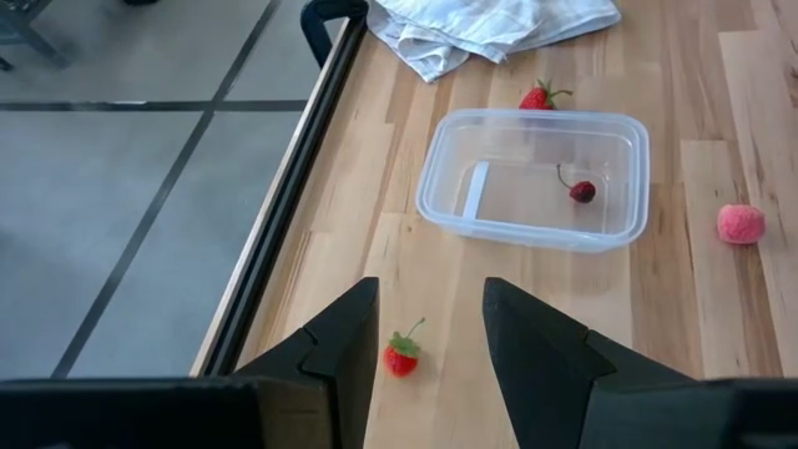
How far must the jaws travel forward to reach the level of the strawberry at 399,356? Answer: About 16.6 cm along the axis.
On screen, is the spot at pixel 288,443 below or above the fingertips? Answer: The spot at pixel 288,443 appears below the fingertips in the shot.
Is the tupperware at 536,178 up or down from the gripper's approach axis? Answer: Shift down.
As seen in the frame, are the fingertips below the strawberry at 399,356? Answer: No.
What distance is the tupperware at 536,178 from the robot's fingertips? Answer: Something like 29.9 cm.
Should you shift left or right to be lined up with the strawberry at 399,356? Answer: For the strawberry at 399,356, it's left.
